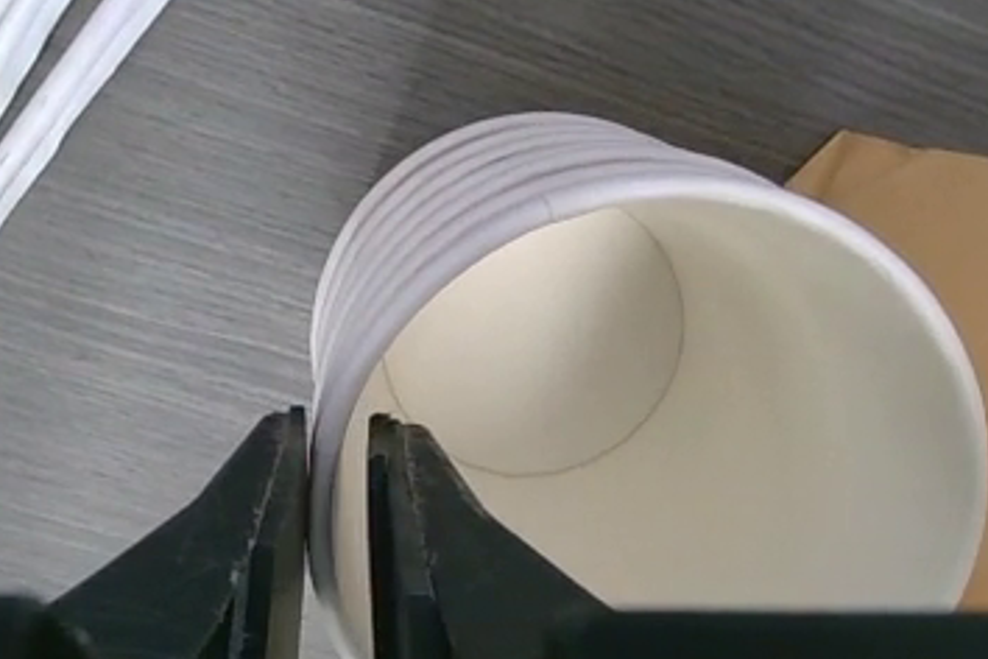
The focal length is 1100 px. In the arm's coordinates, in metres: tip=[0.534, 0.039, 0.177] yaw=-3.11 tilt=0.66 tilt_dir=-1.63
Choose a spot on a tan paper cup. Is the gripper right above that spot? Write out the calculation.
Tan paper cup: at (685, 378)
Spot straight below the gripper: (313, 249)
Error right in the picture ~ 0.069 m
Error up in the picture ~ -0.008 m
Picture right, in the arm's axes = (cos(yaw), sin(yaw)) = (cos(-3.11), sin(-3.11)) = (-1.000, -0.032)
Picture up, in the arm's axes = (-sin(yaw), cos(yaw)) = (0.032, -1.000)
Move = error right * picture right + error up * picture up = 0.069 * (-1.000, -0.032) + (-0.008) * (0.032, -1.000) = (-0.069, 0.006) m
New position = tip + move = (0.534, 0.039) + (-0.069, 0.006) = (0.465, 0.045) m
Distance to move = sqrt((-0.069)**2 + 0.006**2) = 0.069 m
Lined up (within 0.02 m)? 0.069 >= 0.02, so no
